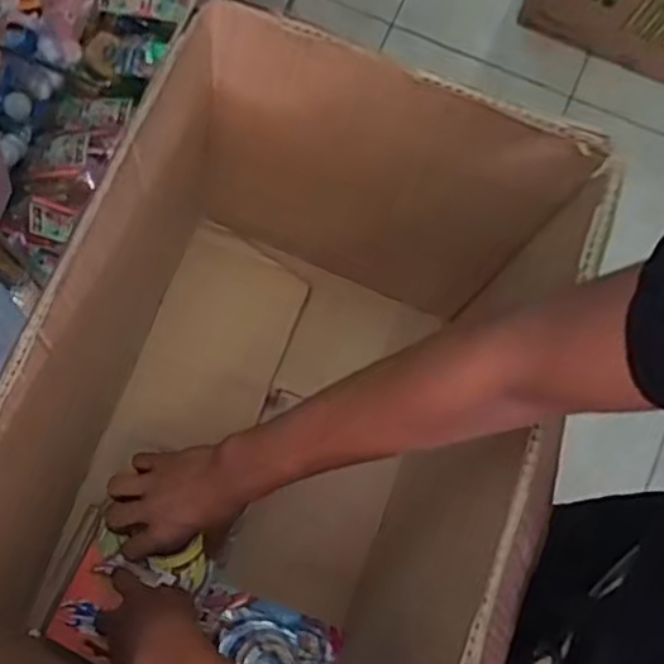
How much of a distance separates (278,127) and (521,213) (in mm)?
191

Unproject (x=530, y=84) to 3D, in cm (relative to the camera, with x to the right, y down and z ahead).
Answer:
(37.1, -48.0, 169.9)

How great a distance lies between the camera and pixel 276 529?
67.2 cm

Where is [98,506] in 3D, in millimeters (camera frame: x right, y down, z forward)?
(-224, 166, 682)

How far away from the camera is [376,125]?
57.3 cm

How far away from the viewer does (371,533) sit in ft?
2.226

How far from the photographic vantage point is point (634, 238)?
1760mm

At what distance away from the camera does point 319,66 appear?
0.545m

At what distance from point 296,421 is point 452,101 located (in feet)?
0.753

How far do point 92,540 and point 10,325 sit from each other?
0.349m

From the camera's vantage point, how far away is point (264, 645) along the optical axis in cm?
64.4

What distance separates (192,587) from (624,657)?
1.247 ft

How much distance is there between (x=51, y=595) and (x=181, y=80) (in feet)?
1.484

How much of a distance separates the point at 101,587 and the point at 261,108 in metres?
0.424

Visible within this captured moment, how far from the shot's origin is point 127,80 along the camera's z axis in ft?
4.497

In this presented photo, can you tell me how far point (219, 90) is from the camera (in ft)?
1.924

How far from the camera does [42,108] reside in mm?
1281

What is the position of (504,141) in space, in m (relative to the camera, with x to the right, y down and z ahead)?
(0.105, -0.121, 0.552)
